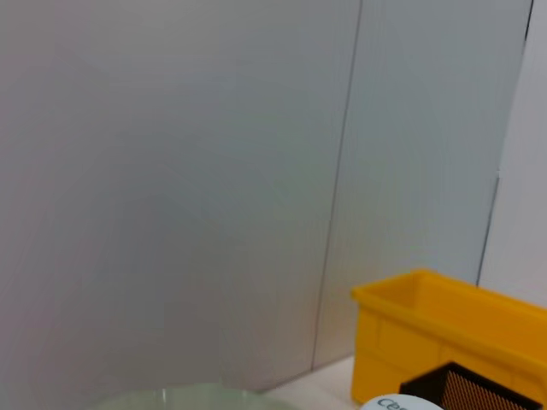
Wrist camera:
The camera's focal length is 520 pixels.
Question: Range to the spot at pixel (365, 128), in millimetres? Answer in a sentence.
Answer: Looking through the camera, the spot at pixel (365, 128) is about 560 millimetres away.

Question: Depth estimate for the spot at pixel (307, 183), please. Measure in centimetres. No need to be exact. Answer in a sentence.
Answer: From where the picture was taken, the spot at pixel (307, 183) is about 51 centimetres away.

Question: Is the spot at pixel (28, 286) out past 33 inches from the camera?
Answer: No

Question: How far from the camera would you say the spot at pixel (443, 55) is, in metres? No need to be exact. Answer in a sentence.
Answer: Along the camera's viewing axis, the spot at pixel (443, 55) is 0.64 metres out.

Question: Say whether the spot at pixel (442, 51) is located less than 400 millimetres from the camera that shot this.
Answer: No

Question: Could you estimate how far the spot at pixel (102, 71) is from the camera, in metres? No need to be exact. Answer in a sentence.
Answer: The camera sees the spot at pixel (102, 71) at a depth of 0.34 metres.

